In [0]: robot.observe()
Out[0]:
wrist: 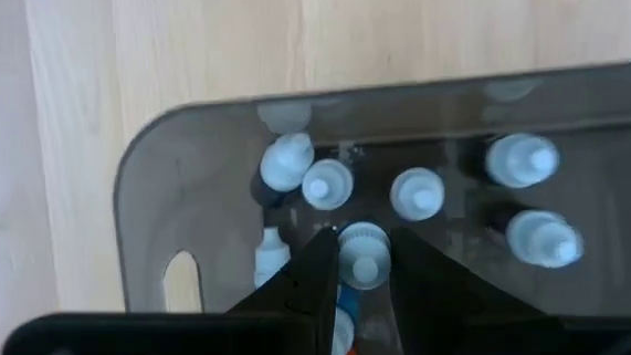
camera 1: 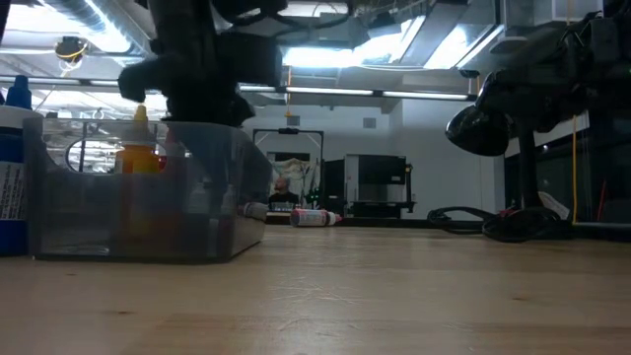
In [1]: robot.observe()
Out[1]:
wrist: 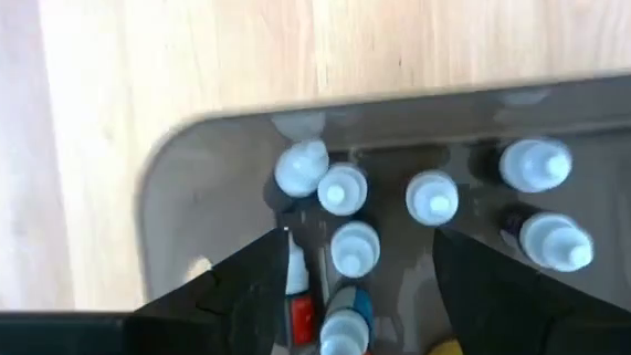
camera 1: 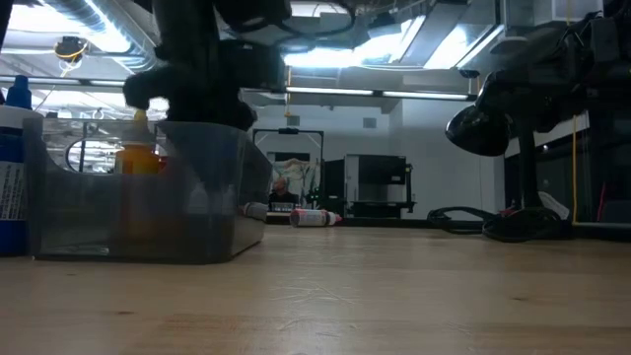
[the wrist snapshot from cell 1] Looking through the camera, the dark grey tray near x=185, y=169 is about 18.1 cm away.
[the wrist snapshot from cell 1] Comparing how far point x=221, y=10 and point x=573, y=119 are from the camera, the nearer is point x=573, y=119.
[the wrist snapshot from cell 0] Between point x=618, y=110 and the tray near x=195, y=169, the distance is 18.7 cm.
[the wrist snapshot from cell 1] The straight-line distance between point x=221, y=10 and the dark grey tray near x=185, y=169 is 7.9 cm.
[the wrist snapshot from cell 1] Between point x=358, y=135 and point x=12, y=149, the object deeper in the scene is point x=12, y=149.
